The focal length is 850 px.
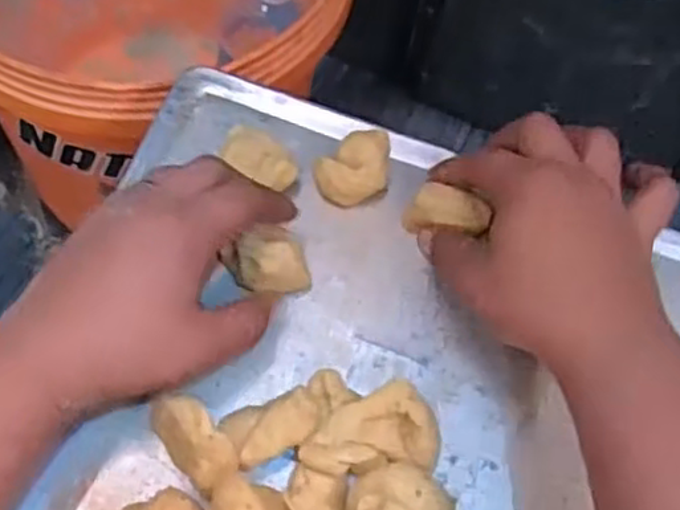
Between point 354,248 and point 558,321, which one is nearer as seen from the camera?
point 558,321

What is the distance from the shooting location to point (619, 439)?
309 millimetres

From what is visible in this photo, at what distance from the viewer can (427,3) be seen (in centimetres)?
77.3

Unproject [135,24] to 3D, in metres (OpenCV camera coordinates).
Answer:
(-0.209, -0.235, 0.850)

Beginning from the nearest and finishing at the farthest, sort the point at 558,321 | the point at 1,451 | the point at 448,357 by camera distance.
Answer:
the point at 1,451, the point at 558,321, the point at 448,357

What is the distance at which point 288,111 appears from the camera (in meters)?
0.462

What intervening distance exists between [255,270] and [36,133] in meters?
0.262

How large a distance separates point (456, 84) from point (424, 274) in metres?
0.457

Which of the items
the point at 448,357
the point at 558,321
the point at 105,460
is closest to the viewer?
the point at 558,321

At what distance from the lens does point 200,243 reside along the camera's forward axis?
351mm

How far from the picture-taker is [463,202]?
1.405ft

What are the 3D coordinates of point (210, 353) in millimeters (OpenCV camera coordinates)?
(-56, 42, 360)

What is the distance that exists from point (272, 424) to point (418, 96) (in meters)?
0.562

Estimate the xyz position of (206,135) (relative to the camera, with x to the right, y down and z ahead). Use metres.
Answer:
(-0.073, -0.065, 0.456)

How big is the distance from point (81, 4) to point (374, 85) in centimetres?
30.6

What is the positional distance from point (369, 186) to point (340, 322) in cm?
7.1

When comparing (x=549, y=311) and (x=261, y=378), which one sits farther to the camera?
(x=261, y=378)

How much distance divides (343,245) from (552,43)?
0.419m

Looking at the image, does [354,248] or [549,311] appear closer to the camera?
[549,311]

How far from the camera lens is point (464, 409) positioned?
41.7 centimetres

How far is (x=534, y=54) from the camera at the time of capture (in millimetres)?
785

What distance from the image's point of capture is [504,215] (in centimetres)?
37.8

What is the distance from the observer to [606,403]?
0.316m
